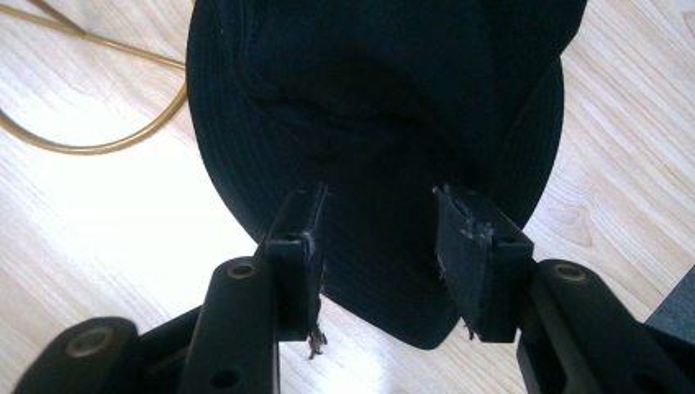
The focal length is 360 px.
- the spot at column 646, row 242 range from camera: 24.5 cm
- the spot at column 64, row 179 range from camera: 23.7 cm
- the spot at column 484, row 265 range from camera: 7.6 cm
- the spot at column 659, row 168 range from camera: 24.8 cm
- the spot at column 602, row 20 range from camera: 25.2 cm
- the spot at column 130, row 38 range from camera: 24.2 cm
